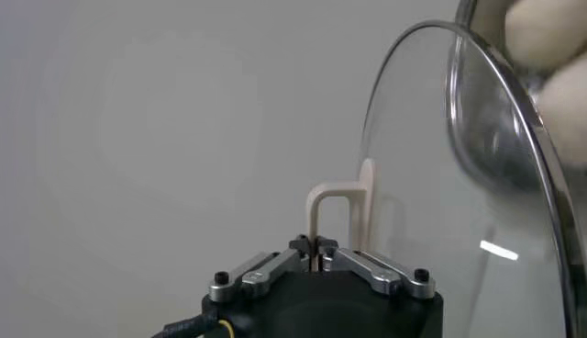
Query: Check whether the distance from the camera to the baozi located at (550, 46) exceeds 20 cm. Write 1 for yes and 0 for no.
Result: 1
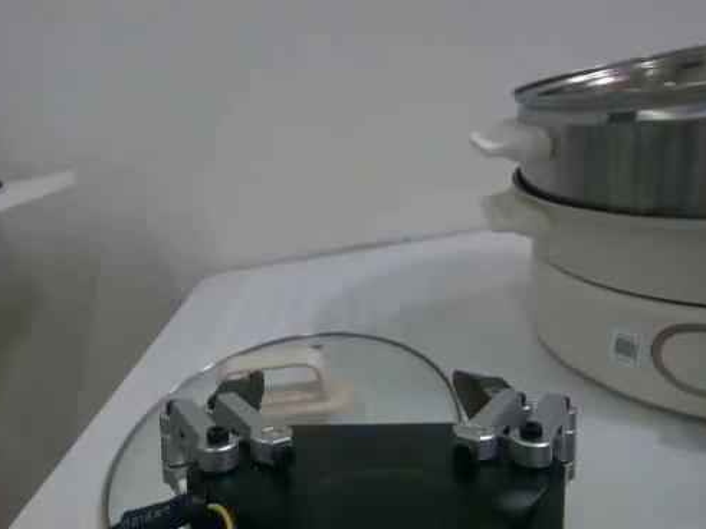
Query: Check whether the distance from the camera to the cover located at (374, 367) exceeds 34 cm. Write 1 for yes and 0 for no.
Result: 1
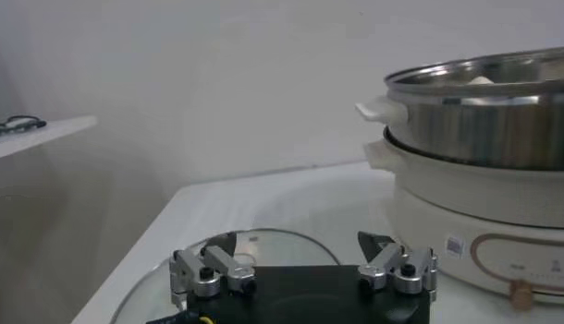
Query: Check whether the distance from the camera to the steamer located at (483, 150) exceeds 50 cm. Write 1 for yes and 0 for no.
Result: 0
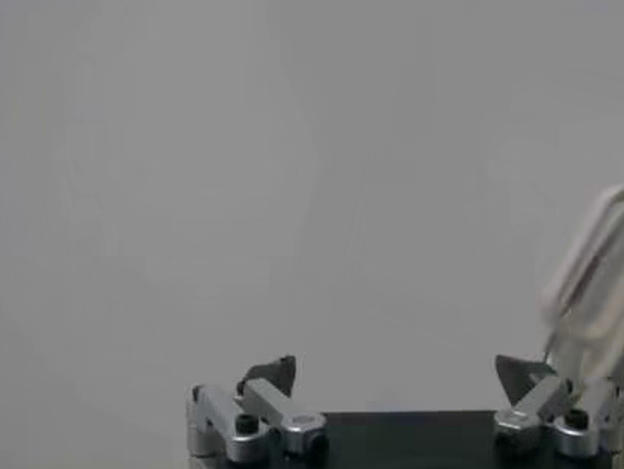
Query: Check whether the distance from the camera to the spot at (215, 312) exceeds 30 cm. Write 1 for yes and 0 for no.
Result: 1
